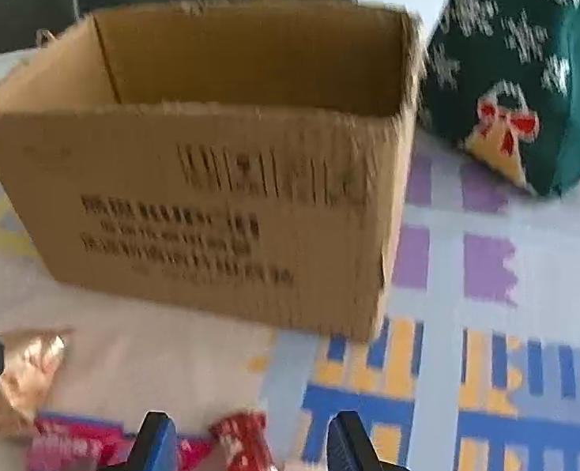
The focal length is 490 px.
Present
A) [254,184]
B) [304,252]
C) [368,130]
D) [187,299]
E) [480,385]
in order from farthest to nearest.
[187,299]
[480,385]
[304,252]
[254,184]
[368,130]

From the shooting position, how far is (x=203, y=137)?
194 millimetres

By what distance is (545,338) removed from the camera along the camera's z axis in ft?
0.89

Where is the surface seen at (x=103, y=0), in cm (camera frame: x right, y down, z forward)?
(-67.4, -90.5, 158.5)

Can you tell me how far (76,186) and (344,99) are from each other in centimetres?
18.2

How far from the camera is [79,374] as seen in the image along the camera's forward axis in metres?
0.27

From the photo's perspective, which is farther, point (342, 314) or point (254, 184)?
point (342, 314)

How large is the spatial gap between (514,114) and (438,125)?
0.08 m

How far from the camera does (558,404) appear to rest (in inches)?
9.33

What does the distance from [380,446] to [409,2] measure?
131.9 centimetres

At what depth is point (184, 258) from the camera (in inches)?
10.21

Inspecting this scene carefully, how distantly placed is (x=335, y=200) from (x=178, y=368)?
14.2cm

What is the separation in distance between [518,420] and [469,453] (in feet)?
0.12

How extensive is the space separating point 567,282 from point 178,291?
0.860ft

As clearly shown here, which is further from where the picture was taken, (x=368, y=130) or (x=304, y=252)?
(x=304, y=252)

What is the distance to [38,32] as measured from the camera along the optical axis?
83.6 cm

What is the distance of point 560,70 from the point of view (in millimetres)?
297

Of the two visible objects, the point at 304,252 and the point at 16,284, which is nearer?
the point at 304,252

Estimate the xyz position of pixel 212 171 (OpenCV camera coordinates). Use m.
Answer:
(-0.033, -0.028, 0.206)

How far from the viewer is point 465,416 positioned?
0.24 m

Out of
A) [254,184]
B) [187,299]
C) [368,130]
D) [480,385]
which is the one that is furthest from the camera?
[187,299]

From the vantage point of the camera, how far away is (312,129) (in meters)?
0.18

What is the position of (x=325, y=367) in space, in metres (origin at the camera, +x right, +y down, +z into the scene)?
(0.021, 0.074, 0.267)
